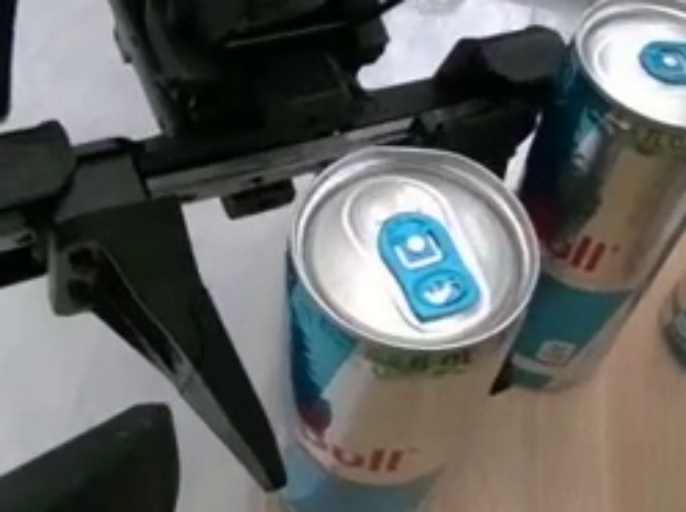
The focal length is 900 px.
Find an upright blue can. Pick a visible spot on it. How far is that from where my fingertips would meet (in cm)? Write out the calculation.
Where the fingertips would meet: at (503, 459), depth ≈ 10.9 cm
Upright blue can: at (376, 334), depth ≈ 18.8 cm
Ahead = object depth − fingertip depth = 18.8 − 10.9 = 7.9 cm
Right of the fingertips ≈ -1.9 cm
Down from the fingertips ≈ -1.3 cm
Distance = √(ahead² + right² + down²) = √(7.9² + (-1.9)² + (-1.3)²) = 8.2 cm
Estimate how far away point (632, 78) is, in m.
0.23
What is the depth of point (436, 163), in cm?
21.3
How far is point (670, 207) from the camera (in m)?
0.26
